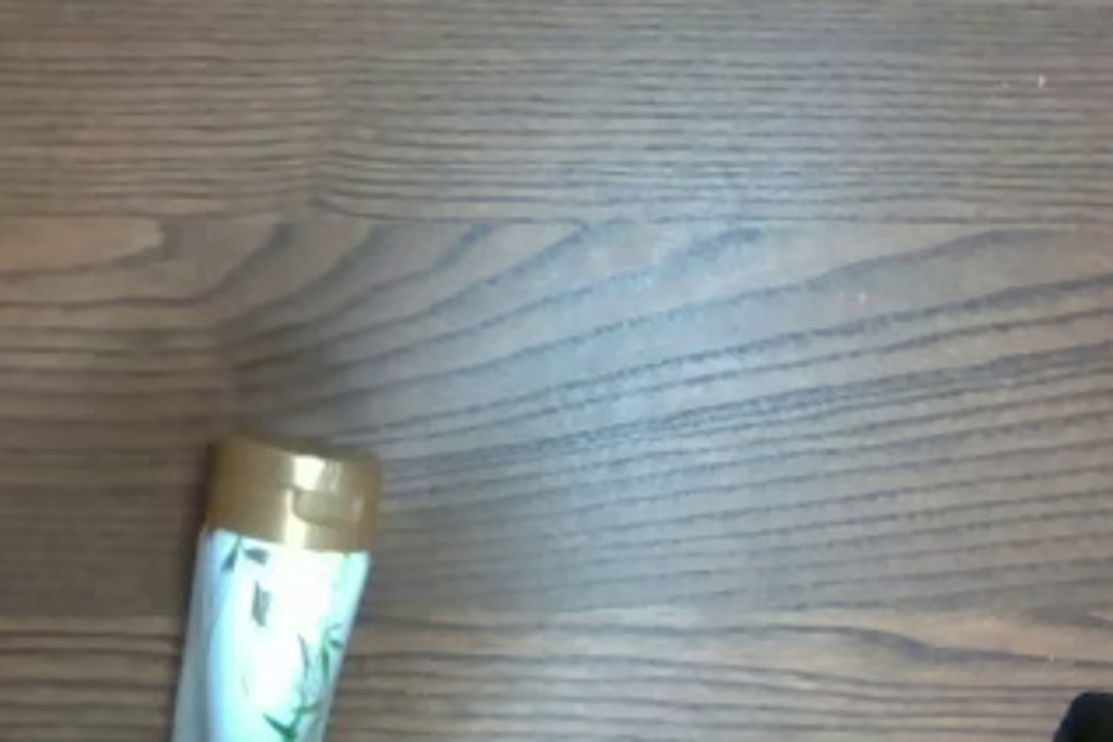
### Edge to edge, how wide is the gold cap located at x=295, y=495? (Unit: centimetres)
2.7 centimetres

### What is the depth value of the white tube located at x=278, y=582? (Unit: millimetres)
299 millimetres

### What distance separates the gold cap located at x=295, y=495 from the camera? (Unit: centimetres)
30.2 centimetres

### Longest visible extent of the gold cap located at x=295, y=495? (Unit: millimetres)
46 millimetres

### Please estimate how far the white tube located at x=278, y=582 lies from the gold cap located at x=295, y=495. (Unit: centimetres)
2.3 centimetres

